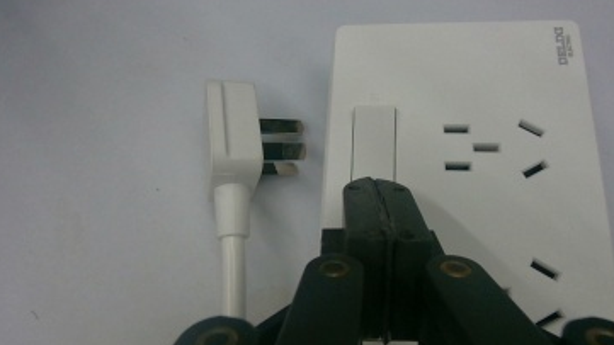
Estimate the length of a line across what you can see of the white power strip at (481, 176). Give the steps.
Actual span ≈ 8.3 cm
Endpoints: (324, 180), (601, 174)
Apparent span = sqrt((601 - 324)^2 + (180 - 174)^2) = 277 px
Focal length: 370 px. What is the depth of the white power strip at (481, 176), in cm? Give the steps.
Depth = focal length * actual span / apparent span = 370 * 8.3 / 277 = 11.1 cm
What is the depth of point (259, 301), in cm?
13.2
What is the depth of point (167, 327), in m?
0.133
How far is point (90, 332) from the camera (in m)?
0.135
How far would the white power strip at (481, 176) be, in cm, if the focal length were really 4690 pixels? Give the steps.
Depth = focal length * actual span / apparent span = 4690 * 8.3 / 277 = 140.5 cm
